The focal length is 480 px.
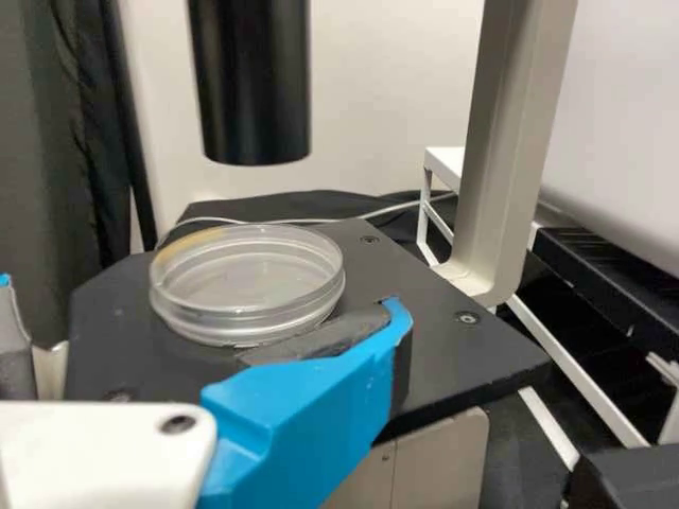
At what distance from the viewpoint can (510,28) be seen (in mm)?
229

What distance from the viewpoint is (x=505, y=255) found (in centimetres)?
26.5

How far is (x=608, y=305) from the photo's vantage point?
0.30 metres

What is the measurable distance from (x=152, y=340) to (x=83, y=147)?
0.74 metres

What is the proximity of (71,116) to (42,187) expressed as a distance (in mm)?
152

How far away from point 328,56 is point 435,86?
204 millimetres

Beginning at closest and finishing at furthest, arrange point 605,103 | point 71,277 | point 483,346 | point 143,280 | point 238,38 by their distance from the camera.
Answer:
point 238,38 < point 483,346 < point 143,280 < point 605,103 < point 71,277

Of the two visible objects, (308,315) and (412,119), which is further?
(412,119)

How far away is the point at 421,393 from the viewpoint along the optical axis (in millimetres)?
177

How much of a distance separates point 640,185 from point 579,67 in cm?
9.9

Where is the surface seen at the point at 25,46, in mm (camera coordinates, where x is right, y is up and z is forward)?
(-420, 278, 647)

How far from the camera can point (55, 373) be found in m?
0.20

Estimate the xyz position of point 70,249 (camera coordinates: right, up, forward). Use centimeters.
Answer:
(-43.7, 0.2, 79.1)

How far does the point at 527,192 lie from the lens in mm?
252

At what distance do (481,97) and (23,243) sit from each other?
0.69 metres

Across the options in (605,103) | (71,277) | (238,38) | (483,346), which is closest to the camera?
(238,38)

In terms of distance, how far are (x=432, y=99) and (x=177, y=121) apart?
46.3 centimetres

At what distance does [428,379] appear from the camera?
18.5cm

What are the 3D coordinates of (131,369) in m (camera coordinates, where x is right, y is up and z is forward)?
(-0.081, -0.047, 0.190)

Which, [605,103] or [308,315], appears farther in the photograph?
[605,103]

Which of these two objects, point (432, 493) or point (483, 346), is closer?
point (483, 346)

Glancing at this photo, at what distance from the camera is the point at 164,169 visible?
0.88 meters

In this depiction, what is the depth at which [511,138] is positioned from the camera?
0.796 ft
